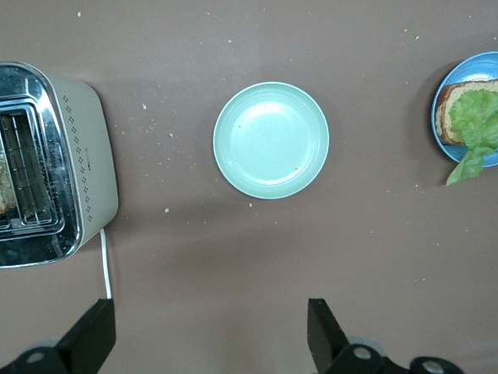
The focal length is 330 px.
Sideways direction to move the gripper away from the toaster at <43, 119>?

right

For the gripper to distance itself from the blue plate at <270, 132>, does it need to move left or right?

left

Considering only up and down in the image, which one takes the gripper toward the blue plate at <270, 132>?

up

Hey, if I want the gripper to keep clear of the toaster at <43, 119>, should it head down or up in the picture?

down

